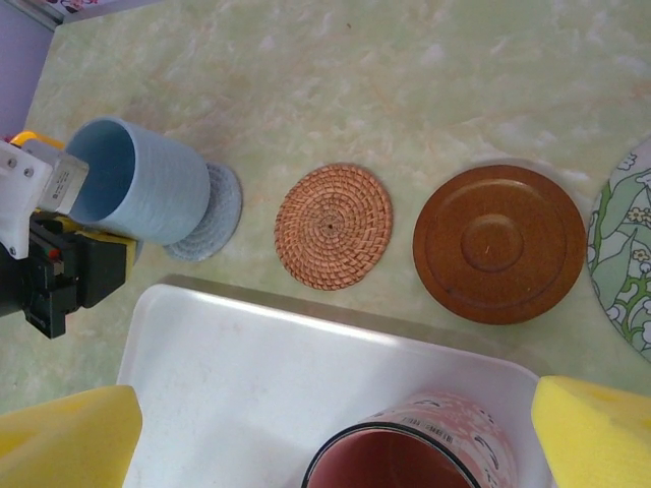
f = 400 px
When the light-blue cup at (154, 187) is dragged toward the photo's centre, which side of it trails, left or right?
left
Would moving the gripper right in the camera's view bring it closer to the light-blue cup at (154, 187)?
no
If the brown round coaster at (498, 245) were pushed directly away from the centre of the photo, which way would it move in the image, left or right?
right
